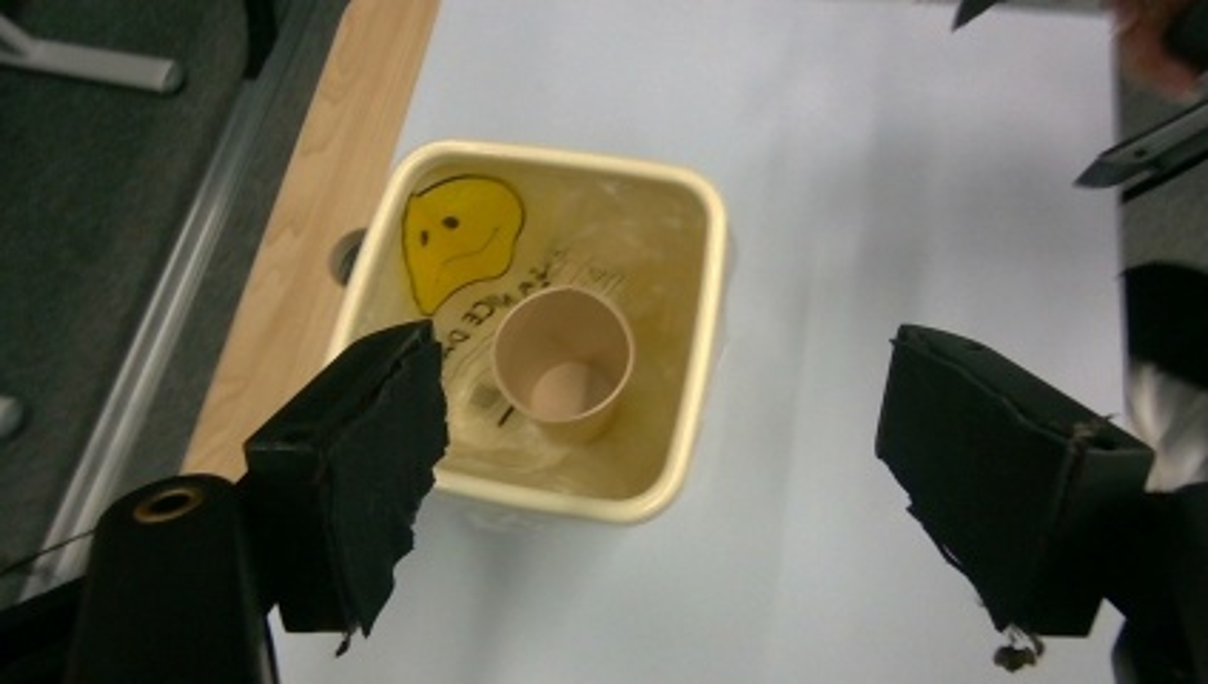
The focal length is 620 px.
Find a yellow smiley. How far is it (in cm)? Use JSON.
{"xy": [462, 218], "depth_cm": 31.3}
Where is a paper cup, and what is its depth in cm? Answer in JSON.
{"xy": [565, 337], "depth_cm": 36.6}
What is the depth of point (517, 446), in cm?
37.9
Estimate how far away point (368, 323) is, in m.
0.28
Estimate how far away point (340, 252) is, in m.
0.47
